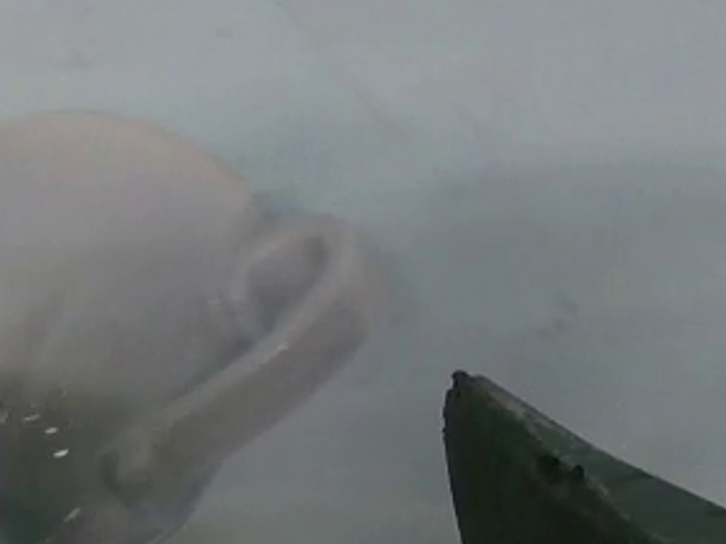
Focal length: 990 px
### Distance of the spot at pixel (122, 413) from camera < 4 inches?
Nope.

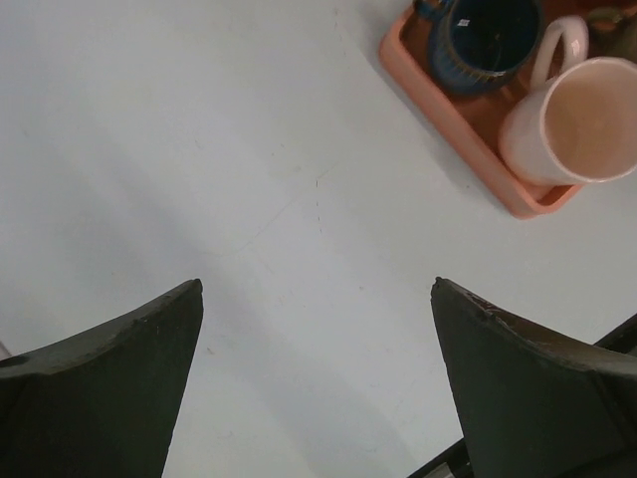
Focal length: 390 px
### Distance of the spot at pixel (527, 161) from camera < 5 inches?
Nope.

